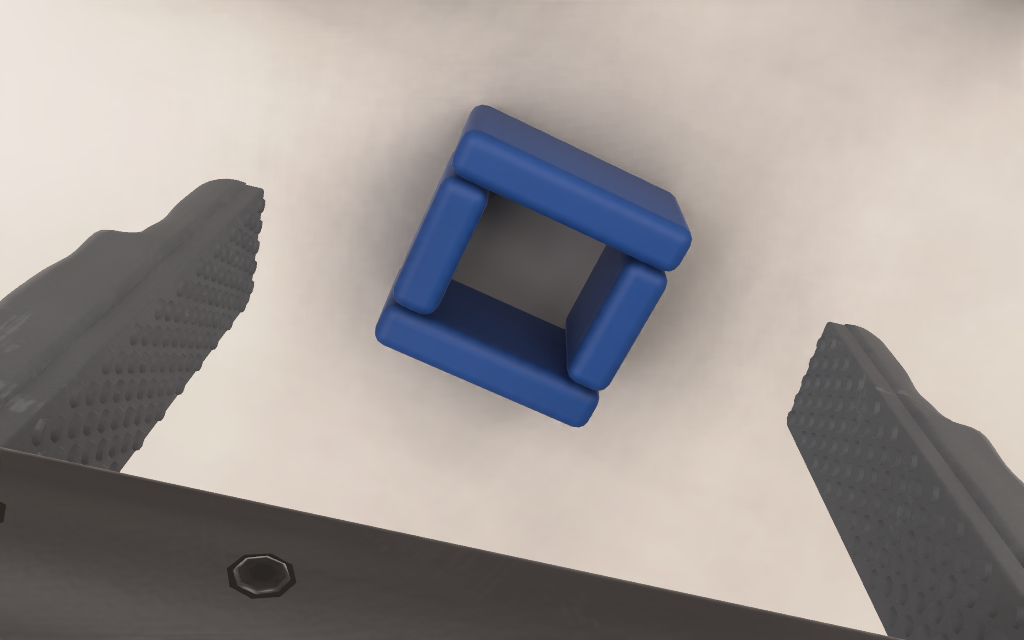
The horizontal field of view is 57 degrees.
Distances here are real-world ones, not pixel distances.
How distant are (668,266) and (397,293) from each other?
55 millimetres

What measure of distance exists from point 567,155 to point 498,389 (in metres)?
0.05

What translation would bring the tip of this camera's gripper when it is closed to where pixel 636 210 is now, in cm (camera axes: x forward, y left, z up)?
(-0.3, -1.9, 1.9)

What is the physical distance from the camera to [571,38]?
19.8cm

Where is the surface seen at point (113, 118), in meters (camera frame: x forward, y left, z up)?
(0.209, 0.088, 0.045)

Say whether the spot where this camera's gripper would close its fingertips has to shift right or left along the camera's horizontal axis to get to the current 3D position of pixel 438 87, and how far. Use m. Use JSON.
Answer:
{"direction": "left", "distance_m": 0.021}

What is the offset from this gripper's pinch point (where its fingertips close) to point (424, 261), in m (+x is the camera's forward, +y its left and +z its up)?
(0.002, 0.022, 0.010)

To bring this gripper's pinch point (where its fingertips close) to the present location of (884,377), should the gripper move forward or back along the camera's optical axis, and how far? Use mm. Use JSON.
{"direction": "back", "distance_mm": 23}

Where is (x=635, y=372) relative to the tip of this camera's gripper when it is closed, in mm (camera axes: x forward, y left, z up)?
(44, -25, -15)

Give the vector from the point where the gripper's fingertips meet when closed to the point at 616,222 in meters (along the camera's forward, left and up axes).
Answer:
(-0.003, -0.015, 0.017)

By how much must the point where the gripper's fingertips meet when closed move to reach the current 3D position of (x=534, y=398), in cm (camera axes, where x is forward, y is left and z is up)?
(1.4, 0.0, -1.8)

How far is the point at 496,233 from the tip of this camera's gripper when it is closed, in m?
0.04

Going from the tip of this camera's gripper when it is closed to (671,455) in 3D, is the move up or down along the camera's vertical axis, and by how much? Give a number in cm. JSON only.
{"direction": "down", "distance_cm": 3.6}

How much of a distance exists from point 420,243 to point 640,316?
4.7 cm

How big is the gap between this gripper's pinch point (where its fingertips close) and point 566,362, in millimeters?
25

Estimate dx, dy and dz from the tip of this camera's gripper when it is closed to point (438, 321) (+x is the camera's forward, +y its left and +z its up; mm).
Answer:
(10, 20, -2)

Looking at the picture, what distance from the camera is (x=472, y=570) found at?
2.88 inches

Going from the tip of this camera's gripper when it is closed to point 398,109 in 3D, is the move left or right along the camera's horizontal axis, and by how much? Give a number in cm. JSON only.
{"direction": "left", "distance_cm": 3.0}

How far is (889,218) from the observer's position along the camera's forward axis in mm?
212

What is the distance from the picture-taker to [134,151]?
212 millimetres
